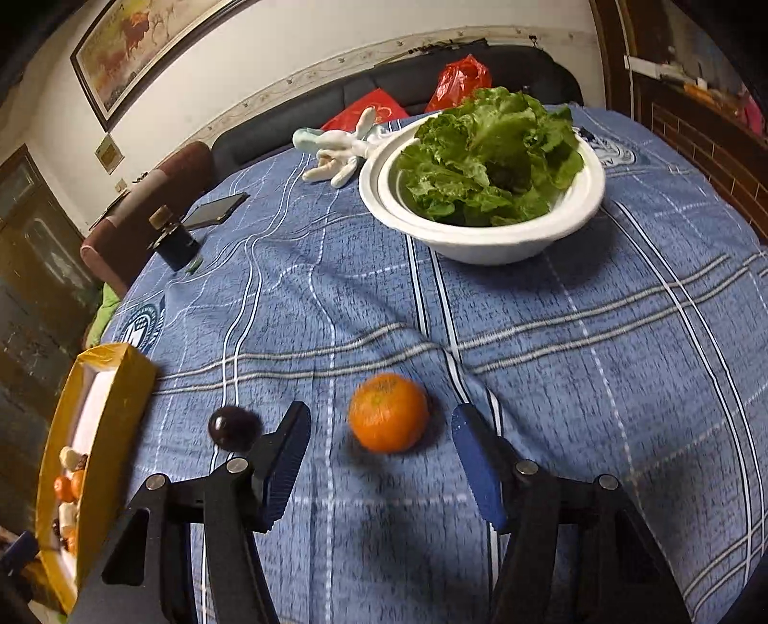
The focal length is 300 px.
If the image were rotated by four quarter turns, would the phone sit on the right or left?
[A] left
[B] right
A
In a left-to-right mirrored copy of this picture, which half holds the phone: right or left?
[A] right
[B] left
A
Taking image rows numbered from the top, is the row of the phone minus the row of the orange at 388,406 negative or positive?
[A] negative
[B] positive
A
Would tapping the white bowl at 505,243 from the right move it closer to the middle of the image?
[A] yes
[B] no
A
